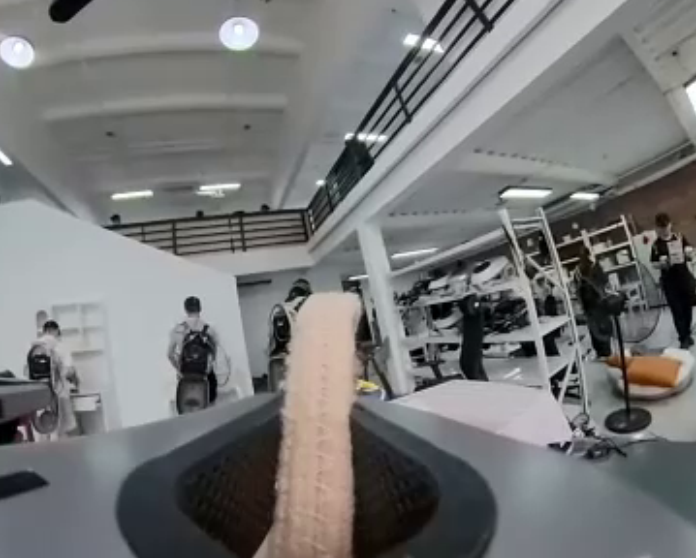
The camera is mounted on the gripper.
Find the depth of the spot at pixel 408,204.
440.8 cm

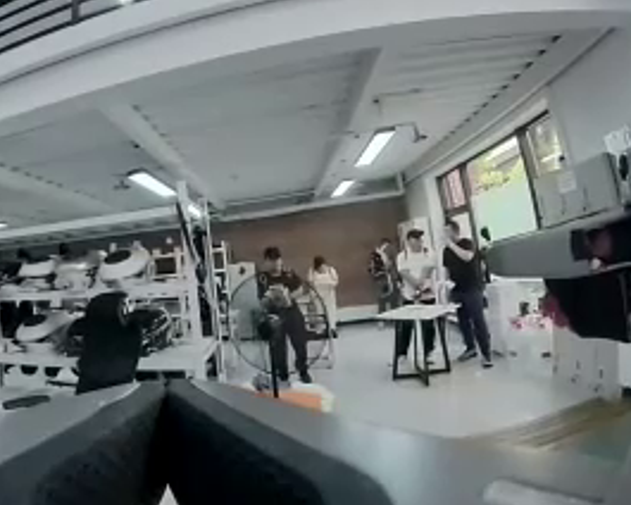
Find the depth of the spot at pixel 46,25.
188.3 cm

